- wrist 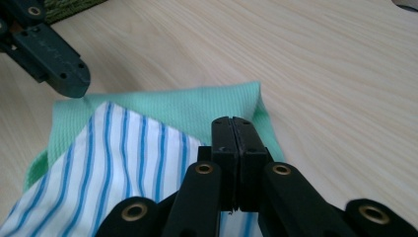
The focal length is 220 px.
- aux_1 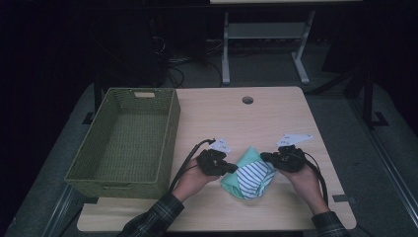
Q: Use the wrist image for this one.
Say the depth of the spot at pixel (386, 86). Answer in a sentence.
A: It's 19.1 cm away.
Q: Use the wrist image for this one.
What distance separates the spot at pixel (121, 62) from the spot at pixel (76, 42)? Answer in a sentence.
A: They're about 7.6 cm apart.
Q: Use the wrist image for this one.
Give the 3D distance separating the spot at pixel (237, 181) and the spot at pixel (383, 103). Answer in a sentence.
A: I'd say 18.1 cm.
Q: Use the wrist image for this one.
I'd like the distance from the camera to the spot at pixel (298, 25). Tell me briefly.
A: 24.3 cm.
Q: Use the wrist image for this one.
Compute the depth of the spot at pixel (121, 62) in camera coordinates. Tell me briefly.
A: Depth: 22.9 cm.
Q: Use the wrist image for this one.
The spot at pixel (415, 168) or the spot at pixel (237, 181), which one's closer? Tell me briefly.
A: Looks like the spot at pixel (237, 181).
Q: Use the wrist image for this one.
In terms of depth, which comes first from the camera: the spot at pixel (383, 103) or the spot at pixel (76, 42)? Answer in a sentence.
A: Pretty sure it's the spot at pixel (383, 103).
